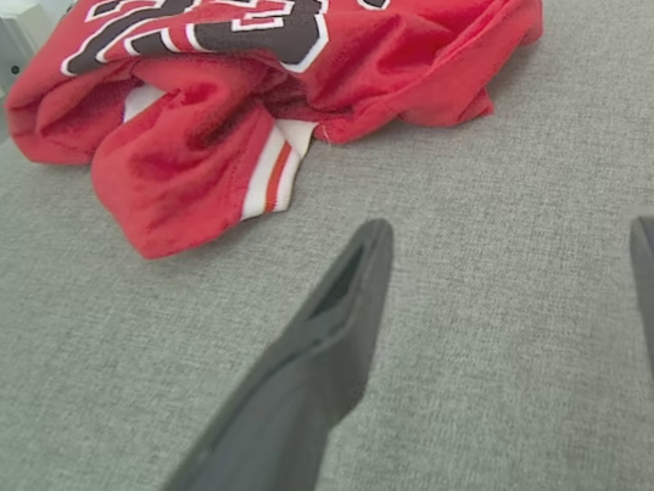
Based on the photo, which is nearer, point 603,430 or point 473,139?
point 603,430

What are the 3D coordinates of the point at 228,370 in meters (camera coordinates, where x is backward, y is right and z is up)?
(-0.190, -0.027, -0.037)

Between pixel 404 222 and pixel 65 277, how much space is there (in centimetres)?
11.9

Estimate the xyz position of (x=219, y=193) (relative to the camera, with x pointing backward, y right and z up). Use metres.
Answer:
(-0.215, -0.034, 0.018)

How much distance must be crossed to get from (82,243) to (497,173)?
153 mm

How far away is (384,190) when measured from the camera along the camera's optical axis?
216mm

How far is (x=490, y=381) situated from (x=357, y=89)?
12.2 centimetres

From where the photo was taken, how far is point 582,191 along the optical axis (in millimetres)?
190

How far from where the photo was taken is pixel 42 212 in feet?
0.87

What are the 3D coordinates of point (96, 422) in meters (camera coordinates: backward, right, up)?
(-0.195, -0.064, -0.051)

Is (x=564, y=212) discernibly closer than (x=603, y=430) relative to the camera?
No

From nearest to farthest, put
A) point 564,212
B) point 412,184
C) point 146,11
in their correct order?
1. point 564,212
2. point 412,184
3. point 146,11

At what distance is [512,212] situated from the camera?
7.64 inches

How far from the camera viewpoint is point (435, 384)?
0.543 feet

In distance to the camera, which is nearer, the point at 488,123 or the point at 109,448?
the point at 109,448

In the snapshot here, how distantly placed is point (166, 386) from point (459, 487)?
93 mm

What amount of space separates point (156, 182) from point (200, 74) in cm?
4.1

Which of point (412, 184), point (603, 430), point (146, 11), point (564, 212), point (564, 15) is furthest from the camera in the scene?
point (564, 15)

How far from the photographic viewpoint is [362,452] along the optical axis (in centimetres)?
16.2

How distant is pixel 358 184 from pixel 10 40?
0.81 metres

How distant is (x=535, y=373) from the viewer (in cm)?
15.7

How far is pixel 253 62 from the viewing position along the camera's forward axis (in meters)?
0.23

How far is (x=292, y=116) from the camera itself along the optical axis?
0.817ft
